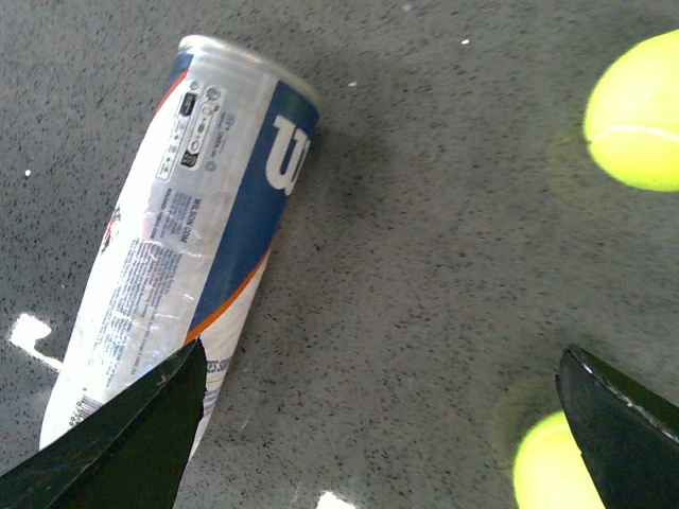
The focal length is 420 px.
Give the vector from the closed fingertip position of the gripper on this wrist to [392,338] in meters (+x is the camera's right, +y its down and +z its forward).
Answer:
(0.021, 0.021, 0.134)

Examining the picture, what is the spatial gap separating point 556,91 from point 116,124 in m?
0.271

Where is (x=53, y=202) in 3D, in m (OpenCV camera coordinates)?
(-0.195, -0.039, 0.284)

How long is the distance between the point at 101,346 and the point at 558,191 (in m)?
0.237

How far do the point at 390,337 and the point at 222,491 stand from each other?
0.447 feet

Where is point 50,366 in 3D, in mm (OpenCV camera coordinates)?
(-191, 70, 276)

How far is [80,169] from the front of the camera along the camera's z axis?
0.282 m

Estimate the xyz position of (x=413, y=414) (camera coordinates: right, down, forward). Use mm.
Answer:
(40, 84, 229)

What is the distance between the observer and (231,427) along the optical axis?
0.249 meters

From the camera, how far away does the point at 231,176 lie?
0.190m

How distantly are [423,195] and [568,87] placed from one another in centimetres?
9.5

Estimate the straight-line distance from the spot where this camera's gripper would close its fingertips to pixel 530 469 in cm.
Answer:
12.5

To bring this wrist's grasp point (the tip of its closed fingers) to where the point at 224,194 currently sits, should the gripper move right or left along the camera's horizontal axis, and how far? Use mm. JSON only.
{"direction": "left", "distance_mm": 60}

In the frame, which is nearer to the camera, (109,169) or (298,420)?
(298,420)

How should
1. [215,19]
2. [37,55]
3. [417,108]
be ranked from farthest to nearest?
[37,55] → [215,19] → [417,108]

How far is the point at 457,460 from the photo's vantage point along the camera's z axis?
223 millimetres

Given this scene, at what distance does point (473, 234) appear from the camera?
230mm

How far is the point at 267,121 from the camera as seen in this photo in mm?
192

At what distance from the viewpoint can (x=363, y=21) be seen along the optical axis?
0.251 meters

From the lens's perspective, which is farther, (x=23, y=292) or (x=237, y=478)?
(x=23, y=292)

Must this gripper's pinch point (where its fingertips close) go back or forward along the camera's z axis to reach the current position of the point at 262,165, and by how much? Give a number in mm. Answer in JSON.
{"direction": "forward", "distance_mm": 95}

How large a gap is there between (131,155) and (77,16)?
113mm

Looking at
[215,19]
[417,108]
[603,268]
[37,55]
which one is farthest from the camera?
[37,55]

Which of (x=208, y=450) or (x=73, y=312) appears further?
(x=73, y=312)

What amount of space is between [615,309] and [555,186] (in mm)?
70

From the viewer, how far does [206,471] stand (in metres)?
0.250

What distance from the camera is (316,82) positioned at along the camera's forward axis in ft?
0.837
